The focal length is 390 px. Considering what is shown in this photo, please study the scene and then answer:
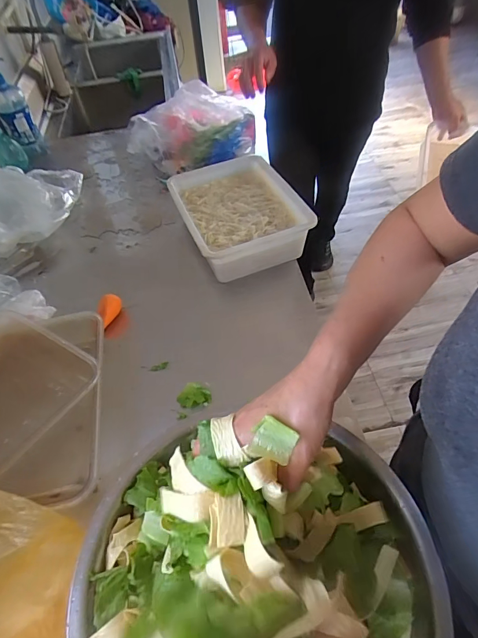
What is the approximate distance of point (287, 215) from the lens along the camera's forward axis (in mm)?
836

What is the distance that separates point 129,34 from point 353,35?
0.892 metres

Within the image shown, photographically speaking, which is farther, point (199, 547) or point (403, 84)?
point (403, 84)

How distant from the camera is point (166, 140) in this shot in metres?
1.005

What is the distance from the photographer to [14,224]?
0.876 metres

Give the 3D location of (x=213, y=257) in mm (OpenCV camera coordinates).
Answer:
(-49, -118, 735)

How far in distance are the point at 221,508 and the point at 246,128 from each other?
97.4 centimetres

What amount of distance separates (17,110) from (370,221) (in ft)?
5.330

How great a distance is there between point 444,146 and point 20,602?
150.0cm

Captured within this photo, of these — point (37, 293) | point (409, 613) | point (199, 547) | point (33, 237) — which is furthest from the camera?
point (33, 237)

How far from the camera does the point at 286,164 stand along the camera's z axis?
5.060 ft

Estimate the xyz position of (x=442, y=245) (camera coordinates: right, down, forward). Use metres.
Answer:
(0.184, -0.067, 0.349)

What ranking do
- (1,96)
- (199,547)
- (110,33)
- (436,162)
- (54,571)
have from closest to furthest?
1. (199,547)
2. (54,571)
3. (1,96)
4. (436,162)
5. (110,33)

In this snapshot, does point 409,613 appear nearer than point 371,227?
Yes

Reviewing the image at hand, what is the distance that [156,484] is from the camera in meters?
0.468

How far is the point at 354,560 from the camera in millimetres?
360

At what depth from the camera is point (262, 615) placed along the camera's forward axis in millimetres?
236

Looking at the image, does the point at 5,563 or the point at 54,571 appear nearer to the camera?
the point at 5,563

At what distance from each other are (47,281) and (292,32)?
2.668ft

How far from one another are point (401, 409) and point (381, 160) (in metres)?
1.441

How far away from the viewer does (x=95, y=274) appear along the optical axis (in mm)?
854

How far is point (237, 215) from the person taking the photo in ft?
2.807

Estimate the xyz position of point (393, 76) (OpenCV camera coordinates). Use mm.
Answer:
(808, -1267, 2011)
